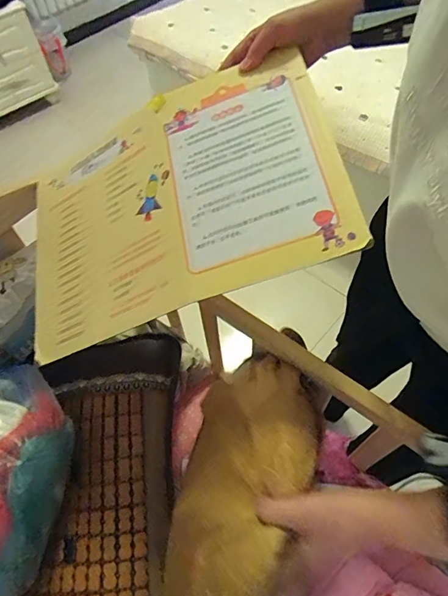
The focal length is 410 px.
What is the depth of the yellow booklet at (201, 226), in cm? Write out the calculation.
Edge pixels: (34, 334), (363, 213)
Physical size ≈ 41.6 cm
Apparent size = √((363 − 34)² + (334 − 213)²) = 351 px
Distance from the camera = focal length × physical size ÷ apparent size = 410 × 41.6 ÷ 351 = 48.6 cm
